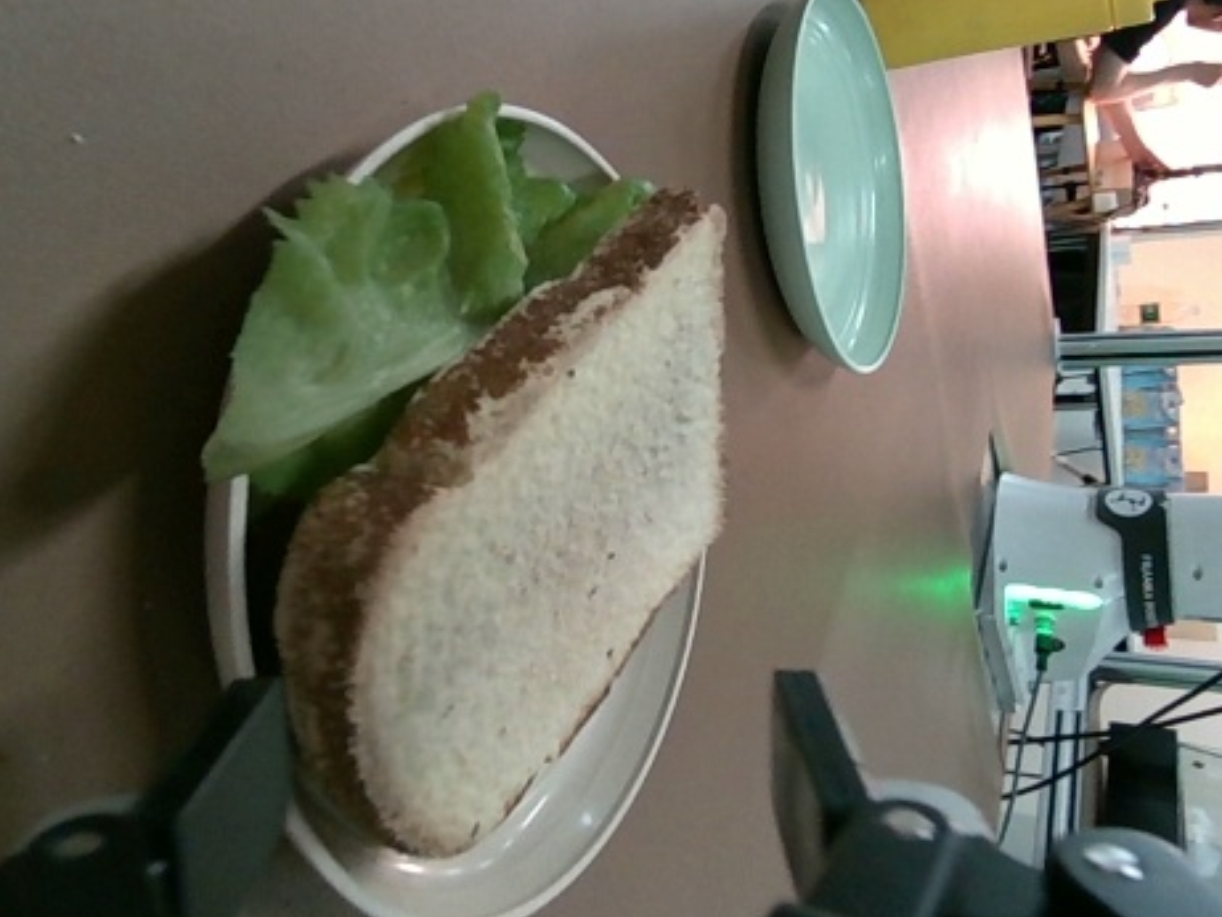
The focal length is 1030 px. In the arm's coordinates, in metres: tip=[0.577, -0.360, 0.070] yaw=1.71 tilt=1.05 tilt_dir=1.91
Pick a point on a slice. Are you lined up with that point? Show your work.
Slice: pixel (470, 589)
Going straight down, the gripper lands at: (373, 685)
Offset right in the image ≈ 0.023 m
Offset up in the image ≈ 0.013 m
Image right, in the arm's axes = (cos(yaw), sin(yaw)) = (cos(1.71), sin(1.71)) = (-0.139, 0.990)
Image up, in the arm's axes = (-sin(yaw), cos(yaw)) = (-0.990, -0.139)
Move = offset right × image right + offset up × image up = 0.023 × (-0.139, 0.990) + 0.013 × (-0.990, -0.139) = (-0.016, 0.021) m
Target = tip + move = (0.577, -0.360) + (-0.016, 0.021) = (0.561, -0.339) m
Distance to move = √((-0.016)² + 0.021²) = 0.026 m
Lined up (within 0.02 m)? 0.026 ≥ 0.02, so no
